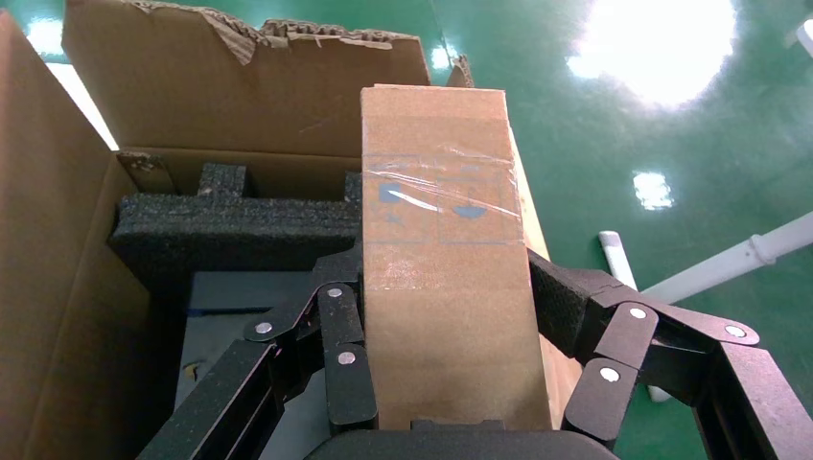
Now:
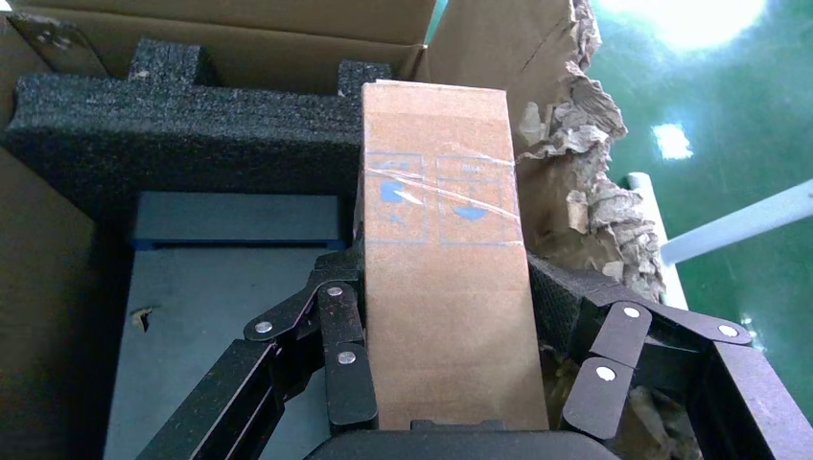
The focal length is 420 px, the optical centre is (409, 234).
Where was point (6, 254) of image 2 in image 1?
[105, 322]
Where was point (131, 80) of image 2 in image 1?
[199, 196]
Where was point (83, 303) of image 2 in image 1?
[143, 359]
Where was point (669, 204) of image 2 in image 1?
[638, 258]
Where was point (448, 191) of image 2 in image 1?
moved
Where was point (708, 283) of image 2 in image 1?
hidden
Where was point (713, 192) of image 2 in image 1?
[678, 247]
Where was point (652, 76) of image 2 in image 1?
[616, 144]
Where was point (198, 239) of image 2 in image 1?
[237, 307]
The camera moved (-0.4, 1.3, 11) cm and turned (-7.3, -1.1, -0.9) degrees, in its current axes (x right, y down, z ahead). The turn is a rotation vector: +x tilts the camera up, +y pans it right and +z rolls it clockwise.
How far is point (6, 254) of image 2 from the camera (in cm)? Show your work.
Match in image 1: (105, 322)
Lens distortion: small
Corrected for the turn = (105, 322) rotated by (7.3, 1.1, 0.9) degrees = (121, 262)
Parallax in x = 121 - 6 = 115 px
Pixels from centre = 121 - 409 = -288 px
Depth = (focal length × move right - pixels from centre × move ahead) / parallax = (420 × (-0.4) - (-288) × 11) / 115 = (-168 - (-3168)) / 115 = 3000 / 115 = 26.1 cm
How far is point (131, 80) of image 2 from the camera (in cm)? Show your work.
Match in image 1: (199, 196)
Lens distortion: small
Corrected for the turn = (199, 196) rotated by (7.3, 1.1, 0.9) degrees = (206, 138)
Parallax in x = 206 - 131 = 75 px
Pixels from centre = 206 - 409 = -203 px
Depth = (focal length × move right - pixels from centre × move ahead) / parallax = (420 × (-0.4) - (-203) × 11) / 75 = (-168 - (-2233)) / 75 = 2065 / 75 = 27.5 cm
